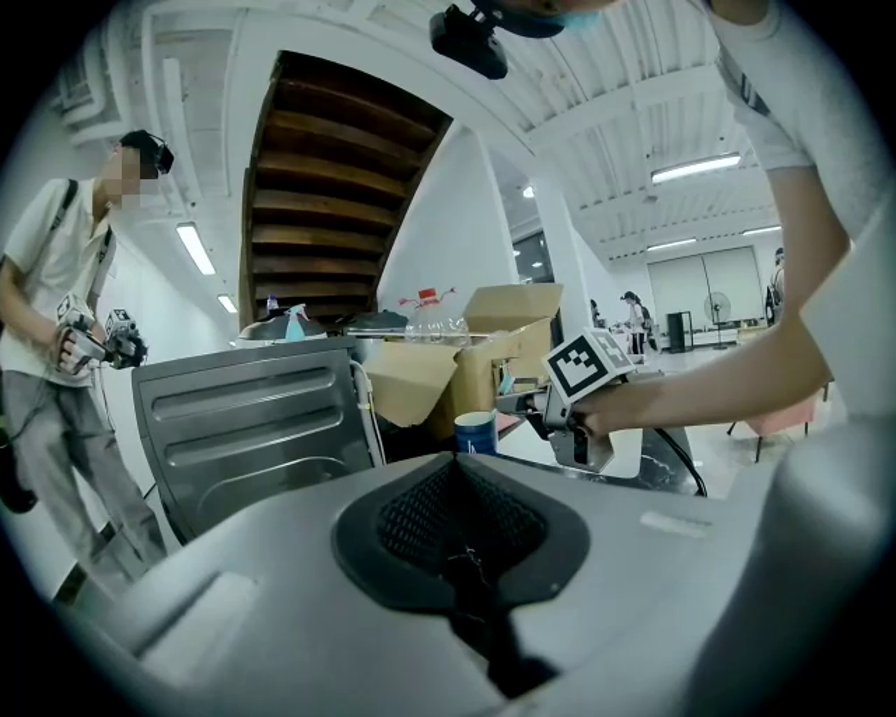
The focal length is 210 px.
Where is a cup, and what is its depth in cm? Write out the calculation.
Position in the image: (473, 429)
Edge pixels: (455, 432), (496, 432)
Size in the image = 496 - 455 = 41 px
Actual size ~ 7.0 cm
Depth = focal length * actual size / size in the image = 210 * 7.0 / 41 = 35.9 cm
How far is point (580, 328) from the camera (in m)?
1.643
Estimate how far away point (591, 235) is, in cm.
315.4
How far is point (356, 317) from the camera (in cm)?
141.7
